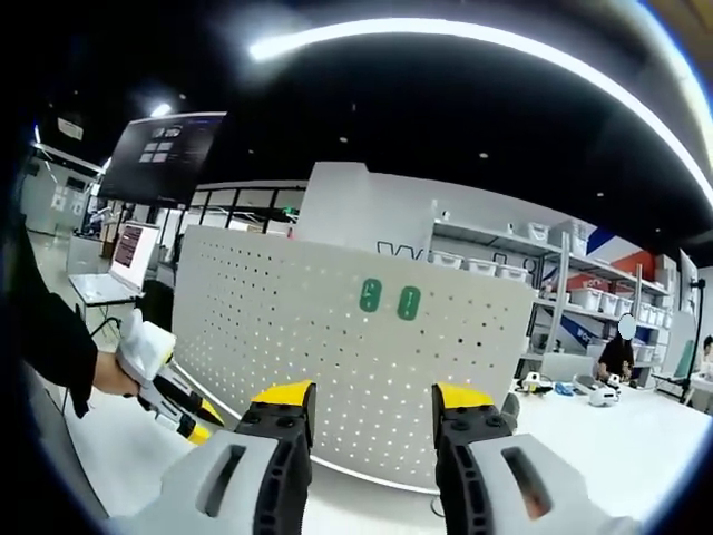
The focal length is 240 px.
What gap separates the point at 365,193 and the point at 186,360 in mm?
2785

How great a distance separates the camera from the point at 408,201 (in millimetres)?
2776

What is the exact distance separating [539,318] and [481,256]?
1016mm

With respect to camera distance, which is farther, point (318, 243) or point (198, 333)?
point (198, 333)

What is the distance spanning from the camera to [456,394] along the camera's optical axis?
3.37 inches

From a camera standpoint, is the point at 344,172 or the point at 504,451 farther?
the point at 344,172

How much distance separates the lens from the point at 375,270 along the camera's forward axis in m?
0.315

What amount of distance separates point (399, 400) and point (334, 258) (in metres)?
0.221

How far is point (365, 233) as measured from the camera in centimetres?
281.6

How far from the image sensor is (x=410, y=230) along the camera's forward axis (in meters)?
2.725

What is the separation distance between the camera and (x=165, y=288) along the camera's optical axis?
6.446 ft

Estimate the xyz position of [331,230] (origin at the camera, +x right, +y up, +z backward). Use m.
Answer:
(-0.454, 0.531, -2.891)

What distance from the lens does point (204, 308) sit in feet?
1.320

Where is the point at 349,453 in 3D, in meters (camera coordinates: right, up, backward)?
(-0.030, -0.291, -0.298)

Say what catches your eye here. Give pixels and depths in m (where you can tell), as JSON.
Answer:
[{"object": "pegboard", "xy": [334, 357], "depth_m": 0.319}, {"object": "person", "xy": [614, 357]}]

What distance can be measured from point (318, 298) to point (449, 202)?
8.937ft

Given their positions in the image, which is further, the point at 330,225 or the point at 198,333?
the point at 330,225

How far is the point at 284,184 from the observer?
388.9 centimetres
